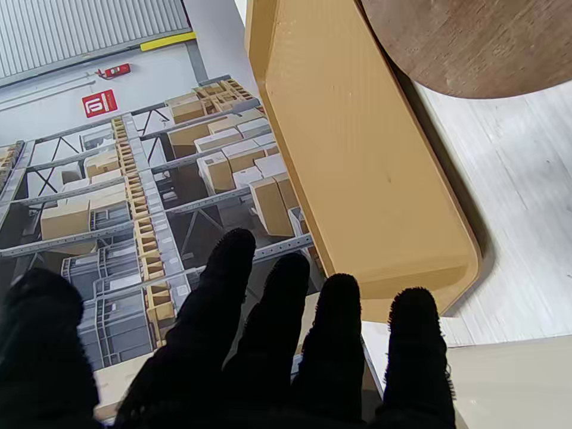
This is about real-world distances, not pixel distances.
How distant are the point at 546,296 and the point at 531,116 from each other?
102mm

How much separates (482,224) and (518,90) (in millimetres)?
89

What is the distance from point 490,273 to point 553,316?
42mm

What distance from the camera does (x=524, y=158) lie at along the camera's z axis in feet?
0.59

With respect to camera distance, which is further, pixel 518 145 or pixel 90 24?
pixel 90 24

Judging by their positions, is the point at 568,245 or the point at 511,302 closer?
the point at 568,245

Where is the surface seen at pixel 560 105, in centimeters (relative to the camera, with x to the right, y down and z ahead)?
(12.7, -5.1, 15.5)

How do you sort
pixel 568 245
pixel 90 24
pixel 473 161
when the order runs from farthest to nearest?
pixel 90 24 > pixel 473 161 > pixel 568 245

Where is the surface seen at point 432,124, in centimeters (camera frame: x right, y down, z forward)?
(10.4, -6.4, 23.6)

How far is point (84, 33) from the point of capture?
958 millimetres

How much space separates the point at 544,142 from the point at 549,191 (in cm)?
2.6

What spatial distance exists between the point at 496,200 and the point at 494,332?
105 mm

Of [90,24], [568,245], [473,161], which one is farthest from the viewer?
[90,24]

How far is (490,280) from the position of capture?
0.23 meters

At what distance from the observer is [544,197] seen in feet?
0.57

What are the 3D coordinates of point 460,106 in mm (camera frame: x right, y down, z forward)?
(109, -68, 210)

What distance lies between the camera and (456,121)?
21.5 centimetres

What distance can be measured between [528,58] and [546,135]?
1.52 inches

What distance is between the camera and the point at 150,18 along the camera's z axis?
0.99 m

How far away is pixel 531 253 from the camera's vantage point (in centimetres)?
19.1

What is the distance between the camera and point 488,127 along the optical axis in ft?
0.63

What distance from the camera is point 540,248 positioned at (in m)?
0.18
